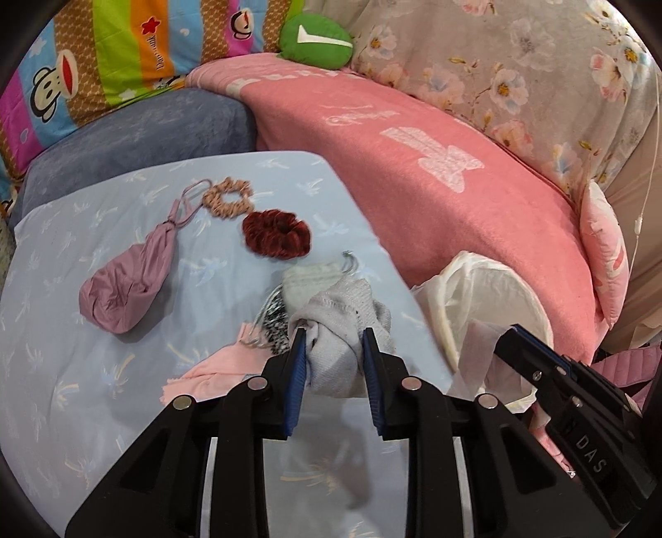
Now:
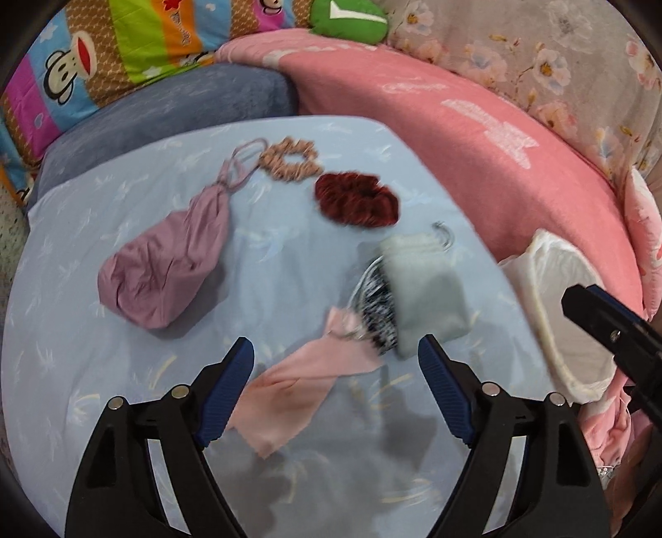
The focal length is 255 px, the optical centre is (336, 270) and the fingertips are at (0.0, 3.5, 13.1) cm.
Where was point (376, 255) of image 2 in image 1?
[280, 282]
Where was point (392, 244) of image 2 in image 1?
[293, 273]
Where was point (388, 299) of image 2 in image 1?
[284, 318]
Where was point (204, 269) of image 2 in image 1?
[153, 291]
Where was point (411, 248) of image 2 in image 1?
[310, 275]
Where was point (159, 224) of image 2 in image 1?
[124, 254]
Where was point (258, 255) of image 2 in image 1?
[195, 281]
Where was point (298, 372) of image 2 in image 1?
[215, 369]
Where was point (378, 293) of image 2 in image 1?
[277, 312]
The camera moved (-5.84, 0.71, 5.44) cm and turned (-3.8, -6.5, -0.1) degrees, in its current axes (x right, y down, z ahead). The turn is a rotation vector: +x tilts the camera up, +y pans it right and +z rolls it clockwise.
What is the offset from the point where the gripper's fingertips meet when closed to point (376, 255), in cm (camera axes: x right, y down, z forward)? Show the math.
Same point in image 1: (280, 282)
Lens distortion: small
Corrected for the turn = (280, 282) rotated by (3.8, 6.5, 0.1) degrees = (310, 265)
Parallax in x = 310 - 376 = -66 px
Pixels from centre = 310 - 336 = -26 px
Depth = (focal length * move right - pixels from centre * move ahead) / parallax = (255 * (-5.84) - (-26) * 5.44) / (-66) = (-1489.2 - (-141.44)) / (-66) = -1347.76 / (-66) = 20.4 cm
Right of the camera = (x - centre x) * depth / focal length = (376 - 336) * 20.4 / 255 = 3.2 cm
Down from the camera = (y - centre y) * depth / focal length = (255 - 270) * 20.4 / 255 = -1.2 cm
Offset = (right, down, depth) - fingertips = (3.2, -1.2, 20.4) - (0.0, 3.5, 13.1) = (3.2, -4.7, 7.3) cm
Between the fingers? no
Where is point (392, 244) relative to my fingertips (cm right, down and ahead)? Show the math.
Same point in image 1: (293, 273)
Lens distortion: small
Corrected for the turn = (293, 273) rotated by (3.8, 6.5, 0.1) degrees = (322, 256)
Parallax in x = 322 - 392 = -70 px
Pixels from centre = 322 - 336 = -14 px
Depth = (focal length * move right - pixels from centre * move ahead) / parallax = (255 * (-5.84) - (-14) * 5.44) / (-70) = (-1489.2 - (-76.16)) / (-70) = -1413.04 / (-70) = 20.2 cm
Right of the camera = (x - centre x) * depth / focal length = (392 - 336) * 20.2 / 255 = 4.4 cm
Down from the camera = (y - centre y) * depth / focal length = (244 - 270) * 20.2 / 255 = -2.1 cm
Offset = (right, down, depth) - fingertips = (4.4, -2.1, 20.2) - (0.0, 3.5, 13.1) = (4.4, -5.6, 7.1) cm
Between the fingers? no
